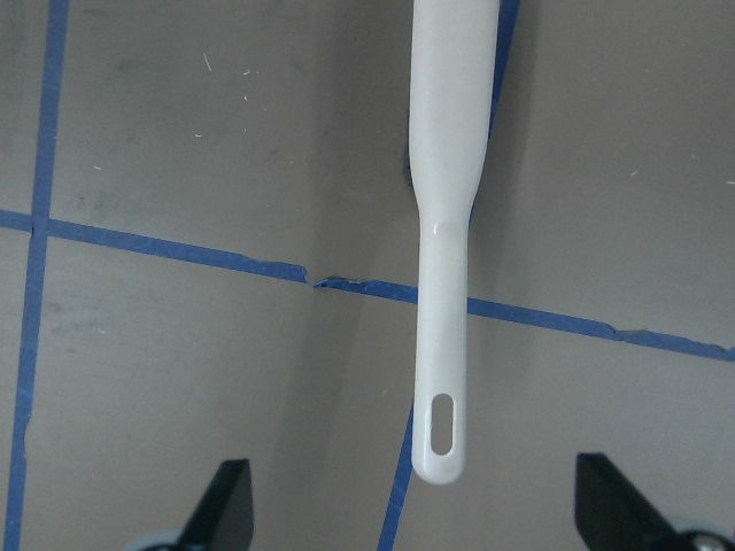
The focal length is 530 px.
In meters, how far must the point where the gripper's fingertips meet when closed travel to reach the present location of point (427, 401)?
0.084

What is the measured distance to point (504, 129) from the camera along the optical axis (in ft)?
0.994

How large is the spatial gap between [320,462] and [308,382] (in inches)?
2.12

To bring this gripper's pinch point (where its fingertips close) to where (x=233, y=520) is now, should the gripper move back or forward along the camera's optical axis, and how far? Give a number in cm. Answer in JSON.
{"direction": "back", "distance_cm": 3.2}

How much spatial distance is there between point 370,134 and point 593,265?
154 mm

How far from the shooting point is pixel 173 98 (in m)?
0.293

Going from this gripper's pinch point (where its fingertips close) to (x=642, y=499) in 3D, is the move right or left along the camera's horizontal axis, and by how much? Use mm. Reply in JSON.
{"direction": "right", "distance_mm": 49}

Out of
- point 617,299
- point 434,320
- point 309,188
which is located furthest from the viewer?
point 617,299

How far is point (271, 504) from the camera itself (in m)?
0.343

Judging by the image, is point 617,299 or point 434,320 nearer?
point 434,320

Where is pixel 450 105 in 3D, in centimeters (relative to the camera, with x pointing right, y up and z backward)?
(3.7, 7.9, -24.4)

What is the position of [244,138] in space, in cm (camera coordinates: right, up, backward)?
(-7.0, 7.8, -29.9)

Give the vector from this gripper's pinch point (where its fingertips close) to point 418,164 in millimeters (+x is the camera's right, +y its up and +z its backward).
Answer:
(11, 111, -92)

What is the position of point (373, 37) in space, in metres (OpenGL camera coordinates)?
(0.003, 0.131, -0.291)

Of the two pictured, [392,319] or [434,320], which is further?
[392,319]

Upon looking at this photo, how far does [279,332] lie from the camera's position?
0.321m

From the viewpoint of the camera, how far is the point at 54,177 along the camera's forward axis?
298mm

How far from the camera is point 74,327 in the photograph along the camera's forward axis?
1.035ft

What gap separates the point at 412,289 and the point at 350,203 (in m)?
0.063

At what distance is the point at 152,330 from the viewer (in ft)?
1.041

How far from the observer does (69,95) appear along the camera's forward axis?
290 mm

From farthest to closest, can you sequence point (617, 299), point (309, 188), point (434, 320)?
point (617, 299), point (309, 188), point (434, 320)

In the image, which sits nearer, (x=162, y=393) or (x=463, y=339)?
(x=463, y=339)

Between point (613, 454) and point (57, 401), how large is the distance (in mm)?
351

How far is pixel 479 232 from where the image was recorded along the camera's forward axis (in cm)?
31.4

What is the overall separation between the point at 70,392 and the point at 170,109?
0.180m

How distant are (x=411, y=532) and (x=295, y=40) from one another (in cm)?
31.1
